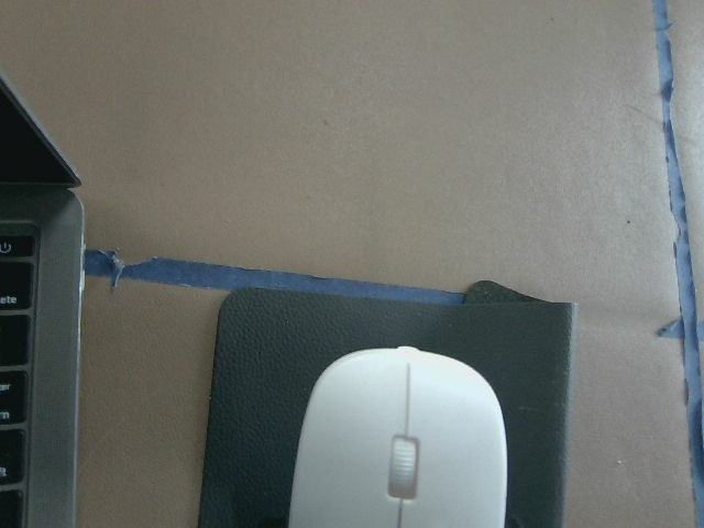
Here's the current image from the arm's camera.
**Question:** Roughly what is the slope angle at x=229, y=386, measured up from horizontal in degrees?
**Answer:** 2

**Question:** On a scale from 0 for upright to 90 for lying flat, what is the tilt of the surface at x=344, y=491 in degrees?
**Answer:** 60

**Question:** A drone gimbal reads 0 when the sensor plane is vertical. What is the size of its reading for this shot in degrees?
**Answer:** 70

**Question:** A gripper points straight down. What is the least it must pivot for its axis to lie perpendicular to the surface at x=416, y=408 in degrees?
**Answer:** 15

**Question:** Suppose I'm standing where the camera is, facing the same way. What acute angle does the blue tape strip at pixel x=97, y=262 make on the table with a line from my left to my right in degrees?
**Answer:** 4

